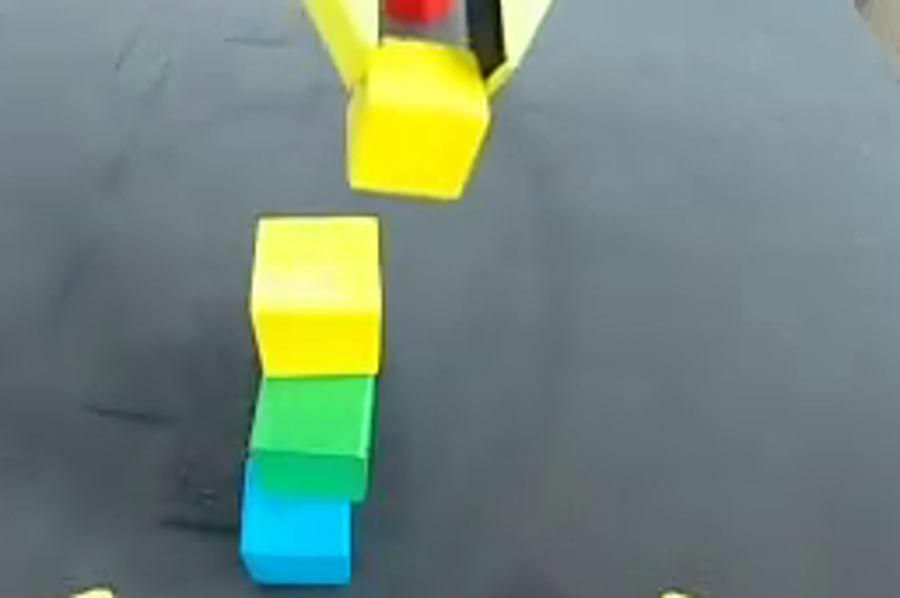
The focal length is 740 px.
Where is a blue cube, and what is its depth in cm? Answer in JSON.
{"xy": [292, 533], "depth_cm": 20.0}
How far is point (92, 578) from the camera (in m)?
0.220
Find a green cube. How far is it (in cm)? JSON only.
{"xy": [316, 424], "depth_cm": 18.9}
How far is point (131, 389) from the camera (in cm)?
26.1
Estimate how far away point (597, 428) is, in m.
0.256
